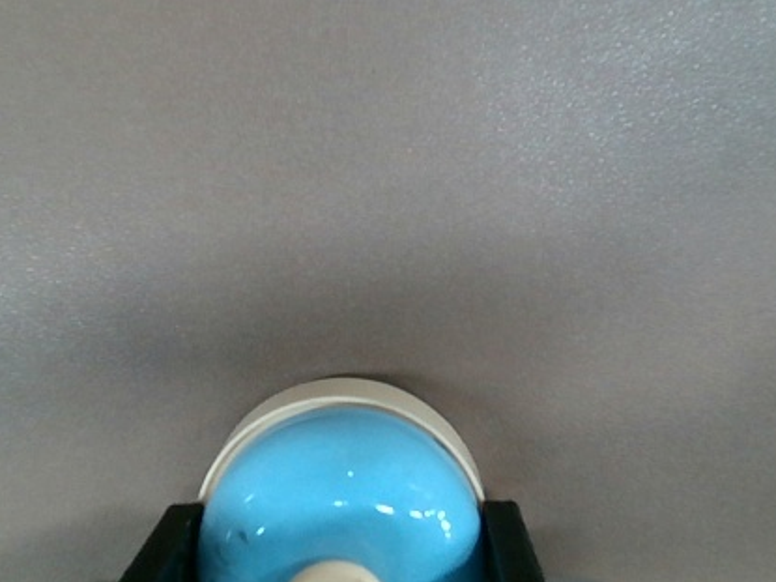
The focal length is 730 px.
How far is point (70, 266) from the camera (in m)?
0.17
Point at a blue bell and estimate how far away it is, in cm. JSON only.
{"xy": [333, 566], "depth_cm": 11.9}
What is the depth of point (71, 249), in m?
0.17
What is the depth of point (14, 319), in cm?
16.9
